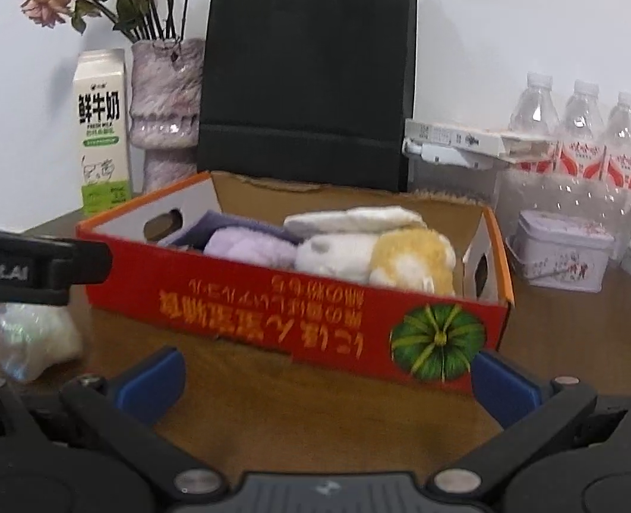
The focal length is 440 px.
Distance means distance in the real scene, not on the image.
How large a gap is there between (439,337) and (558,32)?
1.462ft

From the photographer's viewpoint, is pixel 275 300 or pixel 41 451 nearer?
pixel 41 451

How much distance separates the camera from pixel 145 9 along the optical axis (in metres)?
0.48

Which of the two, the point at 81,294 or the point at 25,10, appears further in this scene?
the point at 25,10

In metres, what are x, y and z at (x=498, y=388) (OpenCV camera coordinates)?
(0.050, 0.037, 0.112)

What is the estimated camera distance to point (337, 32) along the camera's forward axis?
1.434 feet

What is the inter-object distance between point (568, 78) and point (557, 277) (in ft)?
0.85

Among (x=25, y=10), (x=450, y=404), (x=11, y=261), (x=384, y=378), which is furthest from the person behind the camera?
(x=25, y=10)

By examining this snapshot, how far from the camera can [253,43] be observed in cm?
47.4

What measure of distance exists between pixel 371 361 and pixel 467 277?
17.6 centimetres

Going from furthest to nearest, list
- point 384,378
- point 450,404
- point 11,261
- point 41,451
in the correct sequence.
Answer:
point 384,378, point 450,404, point 11,261, point 41,451

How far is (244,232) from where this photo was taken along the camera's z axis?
1.143ft

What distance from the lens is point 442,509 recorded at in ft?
0.17

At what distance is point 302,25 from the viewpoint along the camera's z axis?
1.471 ft

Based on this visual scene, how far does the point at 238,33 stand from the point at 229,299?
0.35 m

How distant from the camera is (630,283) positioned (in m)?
0.44

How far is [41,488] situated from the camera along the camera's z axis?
0.156 feet

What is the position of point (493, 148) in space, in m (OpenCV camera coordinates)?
(0.173, -0.105, 0.398)

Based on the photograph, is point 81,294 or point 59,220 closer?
point 81,294

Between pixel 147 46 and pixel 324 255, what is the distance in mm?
389

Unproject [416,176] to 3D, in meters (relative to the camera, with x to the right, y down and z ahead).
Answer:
(0.113, -0.089, 0.479)

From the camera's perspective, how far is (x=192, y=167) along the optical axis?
0.58 metres

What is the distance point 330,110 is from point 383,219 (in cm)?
19.9
